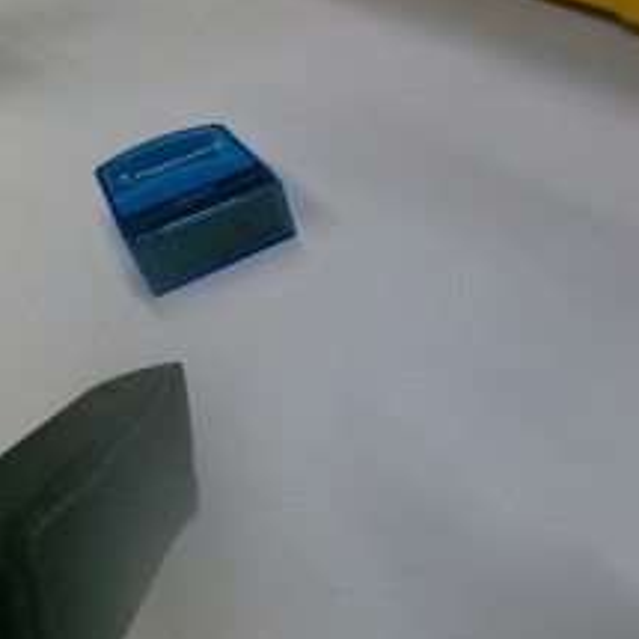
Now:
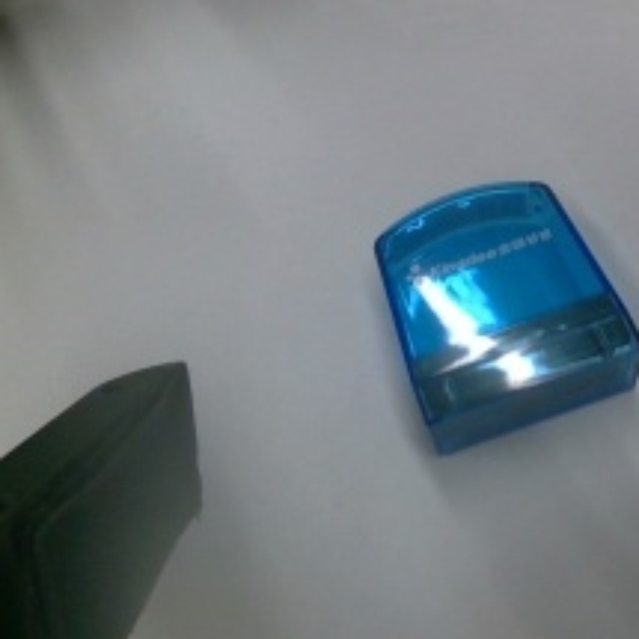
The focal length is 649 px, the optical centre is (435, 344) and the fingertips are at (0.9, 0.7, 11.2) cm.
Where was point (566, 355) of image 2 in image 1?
[227, 195]
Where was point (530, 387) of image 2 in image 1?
[204, 213]
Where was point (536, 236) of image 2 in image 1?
[212, 147]
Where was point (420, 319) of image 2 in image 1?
[125, 197]
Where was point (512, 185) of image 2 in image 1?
[197, 129]
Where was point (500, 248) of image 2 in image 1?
[186, 156]
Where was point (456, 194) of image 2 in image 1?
[157, 139]
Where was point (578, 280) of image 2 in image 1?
[238, 163]
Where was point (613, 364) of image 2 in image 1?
[264, 199]
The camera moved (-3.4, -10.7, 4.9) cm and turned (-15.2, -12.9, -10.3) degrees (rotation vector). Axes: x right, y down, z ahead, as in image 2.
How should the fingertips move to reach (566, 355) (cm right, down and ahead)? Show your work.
Match in image 1: (227, 195)
Lens distortion: small
With the camera's turn undone = (227, 195) rotated by (15.2, 12.9, 10.3) degrees = (414, -17)
Parallax in y = -17 - 355 = -372 px
Pixels from centre = -17 - 344 = -361 px
Depth = (focal length * move down - pixels from centre * move ahead) / parallax = (649 * (-10.7) - (-361) * 4.9) / (-372) = (-6944.3 - (-1768.9)) / (-372) = -5175.4 / (-372) = 13.9 cm
Right of the camera = (x - centre x) * depth / focal length = (566 - 435) * 13.9 / 649 = 2.8 cm
Down from the camera = (y - centre y) * depth / focal length = (355 - 344) * 13.9 / 649 = 0.2 cm
From the fingertips = (right, down, depth) - fingertips = (2.8, 0.2, 13.9) - (0.9, 0.7, 11.2) = (1.9, -0.5, 2.7) cm
Between the fingers? no
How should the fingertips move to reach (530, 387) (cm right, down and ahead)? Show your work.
Match in image 1: (204, 213)
Lens distortion: small
With the camera's turn undone = (204, 213) rotated by (15.2, 12.9, 10.3) degrees = (388, 2)
Parallax in y = 2 - 387 = -385 px
Pixels from centre = 2 - 344 = -342 px
Depth = (focal length * move down - pixels from centre * move ahead) / parallax = (649 * (-10.7) - (-342) * 4.9) / (-385) = (-6944.3 - (-1675.8)) / (-385) = -5268.5 / (-385) = 13.7 cm
Right of the camera = (x - centre x) * depth / focal length = (530 - 435) * 13.7 / 649 = 2.0 cm
Down from the camera = (y - centre y) * depth / focal length = (387 - 344) * 13.7 / 649 = 0.9 cm
From the fingertips = (right, down, depth) - fingertips = (2.0, 0.9, 13.7) - (0.9, 0.7, 11.2) = (1.1, 0.2, 2.5) cm
Between the fingers? no
